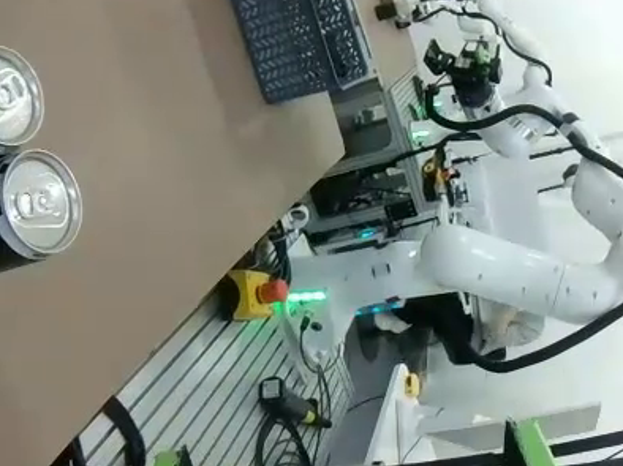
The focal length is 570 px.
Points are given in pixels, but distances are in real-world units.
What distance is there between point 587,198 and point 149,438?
85.7 centimetres

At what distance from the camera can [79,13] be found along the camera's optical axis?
1.725 ft

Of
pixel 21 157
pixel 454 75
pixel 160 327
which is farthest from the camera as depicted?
pixel 454 75

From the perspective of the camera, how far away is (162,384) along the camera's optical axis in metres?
0.736

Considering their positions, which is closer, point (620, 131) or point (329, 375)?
point (329, 375)

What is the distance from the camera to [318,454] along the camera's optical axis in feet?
3.602

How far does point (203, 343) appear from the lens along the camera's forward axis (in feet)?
2.774

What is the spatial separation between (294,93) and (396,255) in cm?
34.7

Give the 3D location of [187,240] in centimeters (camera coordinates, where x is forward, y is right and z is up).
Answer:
(63.4, -14.0, -0.8)

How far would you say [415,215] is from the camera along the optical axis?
304.6 cm

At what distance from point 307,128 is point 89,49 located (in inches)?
22.57

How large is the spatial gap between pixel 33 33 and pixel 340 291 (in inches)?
29.14

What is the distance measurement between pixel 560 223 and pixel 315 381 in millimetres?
3126

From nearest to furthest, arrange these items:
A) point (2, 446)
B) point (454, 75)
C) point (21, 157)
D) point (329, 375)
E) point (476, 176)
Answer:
point (21, 157) → point (2, 446) → point (454, 75) → point (329, 375) → point (476, 176)

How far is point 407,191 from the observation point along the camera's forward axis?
119.49 inches

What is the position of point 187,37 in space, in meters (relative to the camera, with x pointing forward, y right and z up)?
(0.721, -0.165, 0.262)

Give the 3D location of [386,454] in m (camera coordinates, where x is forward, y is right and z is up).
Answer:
(1.151, 0.160, -0.472)

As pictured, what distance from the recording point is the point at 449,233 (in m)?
0.961

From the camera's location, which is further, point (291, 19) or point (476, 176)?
point (476, 176)

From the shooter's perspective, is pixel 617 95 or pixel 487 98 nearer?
pixel 487 98

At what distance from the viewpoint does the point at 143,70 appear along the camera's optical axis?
61.6cm

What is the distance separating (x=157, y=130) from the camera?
0.622 meters

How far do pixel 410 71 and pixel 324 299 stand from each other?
2546 millimetres
